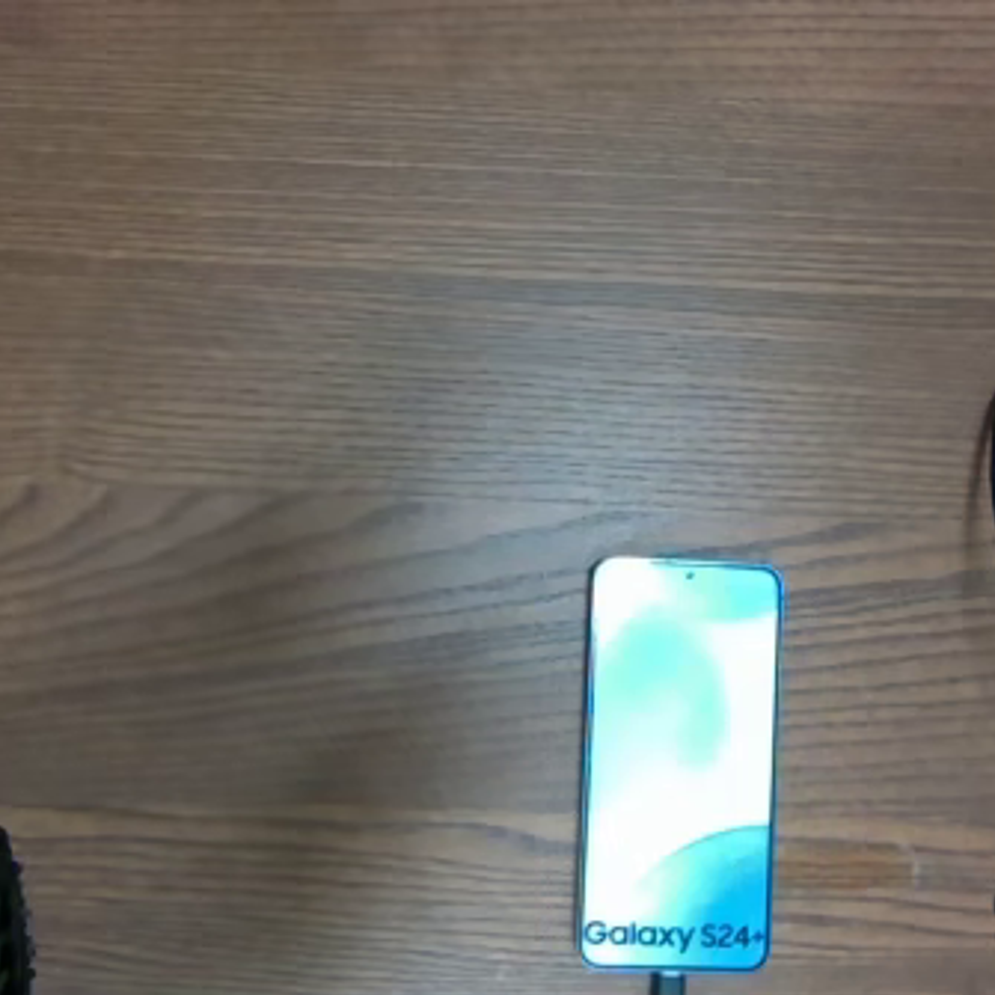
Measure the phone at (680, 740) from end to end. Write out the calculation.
Actual size ~ 15.7 cm
Edge pixels: (672, 971), (688, 561)
Size in the image = sqrt((688 - 672)**2 + (971 - 561)**2) = 410 px
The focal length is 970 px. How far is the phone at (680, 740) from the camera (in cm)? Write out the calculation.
Depth = focal length * actual size / size in the image = 970 * 15.7 / 410 = 37.1 cm
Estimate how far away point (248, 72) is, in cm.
38.1
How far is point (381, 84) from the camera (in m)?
0.385
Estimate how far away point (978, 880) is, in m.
0.389
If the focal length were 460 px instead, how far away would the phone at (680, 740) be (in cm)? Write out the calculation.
Depth = focal length * actual size / size in the image = 460 * 15.7 / 410 = 17.6 cm
